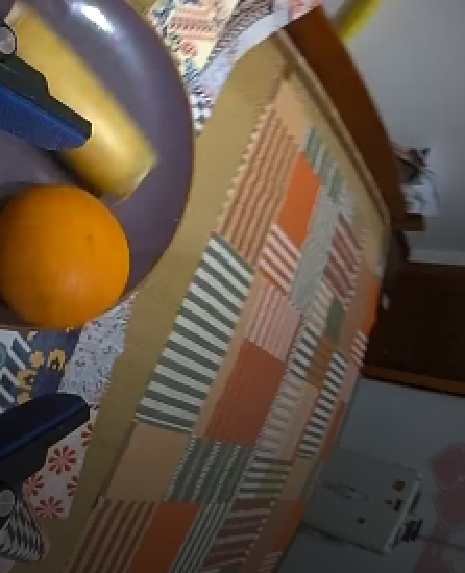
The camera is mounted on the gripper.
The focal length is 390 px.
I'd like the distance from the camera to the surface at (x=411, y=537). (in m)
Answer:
1.211 meters.
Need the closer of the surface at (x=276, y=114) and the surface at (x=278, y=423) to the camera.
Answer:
The surface at (x=276, y=114).
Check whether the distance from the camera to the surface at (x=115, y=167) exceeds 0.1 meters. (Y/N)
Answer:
Y.
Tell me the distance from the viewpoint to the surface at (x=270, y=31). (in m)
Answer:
0.570 meters.
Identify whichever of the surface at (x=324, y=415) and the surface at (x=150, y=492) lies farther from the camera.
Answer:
The surface at (x=324, y=415).
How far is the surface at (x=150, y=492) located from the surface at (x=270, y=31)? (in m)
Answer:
0.782 meters.
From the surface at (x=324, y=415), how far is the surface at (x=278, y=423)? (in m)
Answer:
0.252 meters.
